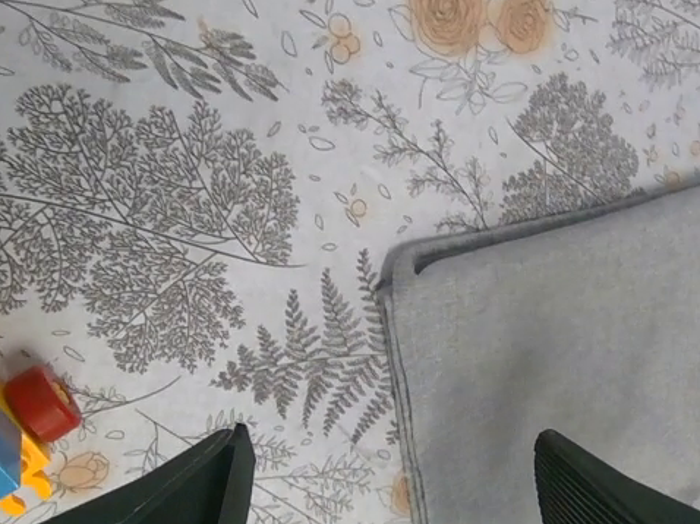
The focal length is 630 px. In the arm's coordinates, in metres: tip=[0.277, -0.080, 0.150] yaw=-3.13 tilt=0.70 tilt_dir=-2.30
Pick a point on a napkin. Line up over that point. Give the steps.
Napkin: pixel (573, 365)
Going straight down, the gripper lands at: (227, 295)
Offset right in the picture ≈ 0.199 m
Offset up in the picture ≈ -0.070 m
Picture right, in the arm's axes = (cos(yaw), sin(yaw)) = (cos(-3.13), sin(-3.13)) = (-1.000, -0.012)
Picture up, in the arm's axes = (-sin(yaw), cos(yaw)) = (0.012, -1.000)
Move = offset right * picture right + offset up * picture up = 0.199 * (-1.000, -0.012) + (-0.070) * (0.012, -1.000) = (-0.200, 0.068) m
Target = tip + move = (0.277, -0.080) + (-0.200, 0.068) = (0.077, -0.012) m
Distance to move = sqrt((-0.200)^2 + 0.068^2) = 0.211 m
Lined up to begin with (within 0.02 m)? 0.211 >= 0.02, so no
